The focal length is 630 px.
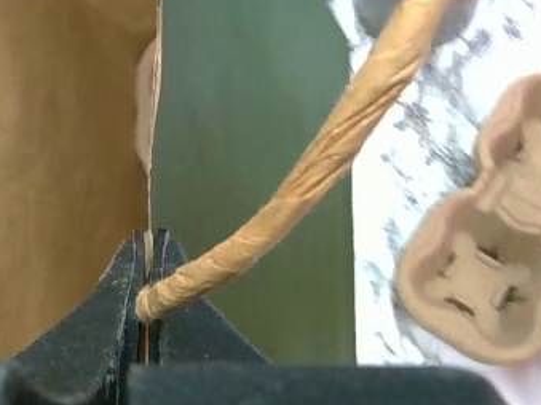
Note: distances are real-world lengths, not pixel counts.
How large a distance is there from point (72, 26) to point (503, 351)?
33.4 centimetres

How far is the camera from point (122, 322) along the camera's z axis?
92 millimetres

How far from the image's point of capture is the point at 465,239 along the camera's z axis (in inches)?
19.25

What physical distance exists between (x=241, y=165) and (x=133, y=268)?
8.0 centimetres

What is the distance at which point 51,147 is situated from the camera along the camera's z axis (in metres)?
0.266

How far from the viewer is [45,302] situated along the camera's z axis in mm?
255

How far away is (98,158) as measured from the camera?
0.980ft

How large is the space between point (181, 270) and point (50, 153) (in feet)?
0.619

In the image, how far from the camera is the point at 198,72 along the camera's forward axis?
167 mm

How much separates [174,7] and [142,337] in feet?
0.314

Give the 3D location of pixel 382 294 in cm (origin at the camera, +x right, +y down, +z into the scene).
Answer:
(8.4, 7.0, 50.6)

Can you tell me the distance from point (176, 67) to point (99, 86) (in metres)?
0.161

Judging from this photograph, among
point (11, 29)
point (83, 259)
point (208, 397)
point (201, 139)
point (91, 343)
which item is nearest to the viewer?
point (208, 397)

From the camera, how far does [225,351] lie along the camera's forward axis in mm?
83

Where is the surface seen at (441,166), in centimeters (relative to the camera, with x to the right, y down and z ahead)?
(13.7, -3.0, 53.3)

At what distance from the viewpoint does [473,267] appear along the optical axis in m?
0.488

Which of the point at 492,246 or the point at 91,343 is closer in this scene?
the point at 91,343

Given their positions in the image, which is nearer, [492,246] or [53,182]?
[53,182]

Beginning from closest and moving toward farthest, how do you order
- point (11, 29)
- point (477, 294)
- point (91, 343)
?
point (91, 343), point (11, 29), point (477, 294)

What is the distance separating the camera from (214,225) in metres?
0.172

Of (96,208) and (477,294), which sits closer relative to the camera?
(96,208)

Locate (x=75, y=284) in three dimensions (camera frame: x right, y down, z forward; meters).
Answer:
(-0.088, 0.037, 0.276)

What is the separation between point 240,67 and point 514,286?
0.353 metres
